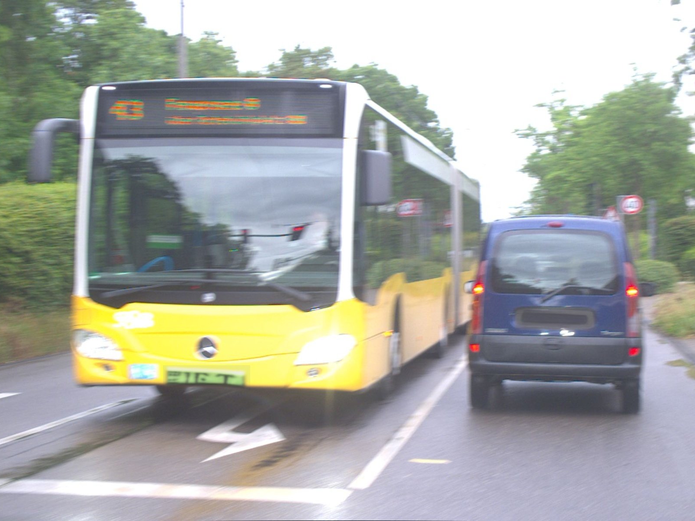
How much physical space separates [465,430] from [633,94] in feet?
129

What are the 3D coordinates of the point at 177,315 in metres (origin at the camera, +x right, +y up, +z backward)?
(-1.43, -0.46, -12.46)

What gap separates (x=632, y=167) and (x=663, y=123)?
661 cm

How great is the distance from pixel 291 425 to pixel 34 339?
9.72m

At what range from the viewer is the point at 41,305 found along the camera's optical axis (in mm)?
22389

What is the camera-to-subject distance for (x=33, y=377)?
17.2m

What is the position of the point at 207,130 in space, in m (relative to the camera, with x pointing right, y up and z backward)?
(-1.18, 1.09, -12.55)

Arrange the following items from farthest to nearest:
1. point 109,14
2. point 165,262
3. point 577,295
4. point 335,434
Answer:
point 109,14, point 165,262, point 577,295, point 335,434

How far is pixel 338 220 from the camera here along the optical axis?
13.5 metres

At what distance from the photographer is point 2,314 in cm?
2045

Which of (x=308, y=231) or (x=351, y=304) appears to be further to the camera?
(x=308, y=231)

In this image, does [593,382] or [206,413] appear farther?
[593,382]

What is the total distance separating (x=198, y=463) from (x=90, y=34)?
67357 mm

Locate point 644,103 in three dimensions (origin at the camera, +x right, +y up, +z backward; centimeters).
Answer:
(983, 515, -4945)

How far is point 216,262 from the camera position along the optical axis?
12.8 metres

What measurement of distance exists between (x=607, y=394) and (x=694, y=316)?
12938 mm

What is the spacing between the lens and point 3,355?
65.4 ft

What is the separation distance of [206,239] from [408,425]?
3081 mm

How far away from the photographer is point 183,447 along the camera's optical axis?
35.5 feet

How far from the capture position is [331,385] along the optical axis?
12.3m

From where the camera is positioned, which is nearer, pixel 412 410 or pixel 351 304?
pixel 351 304

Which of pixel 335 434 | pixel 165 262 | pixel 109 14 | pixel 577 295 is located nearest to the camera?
pixel 335 434

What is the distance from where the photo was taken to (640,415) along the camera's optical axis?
13054mm
